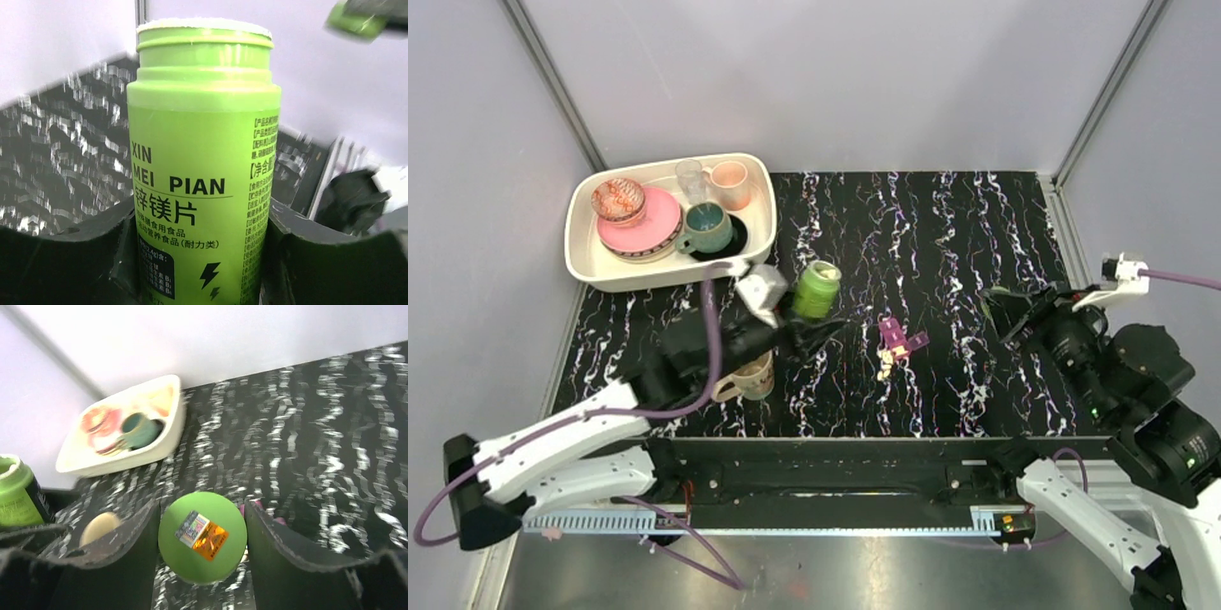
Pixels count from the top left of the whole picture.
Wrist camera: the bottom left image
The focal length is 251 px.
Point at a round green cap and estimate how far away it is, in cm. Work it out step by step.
Pixel: (185, 559)
Opposite edges: (202, 492), (202, 584)
Size in pixels = 584 - 492 = 92 px
Real size ≈ 4.8 cm
Distance from the camera = focal length × real size / size in pixels = 251 × 4.8 / 92 = 13.1 cm
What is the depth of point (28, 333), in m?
0.80
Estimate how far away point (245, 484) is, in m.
0.58
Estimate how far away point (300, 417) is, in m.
0.61
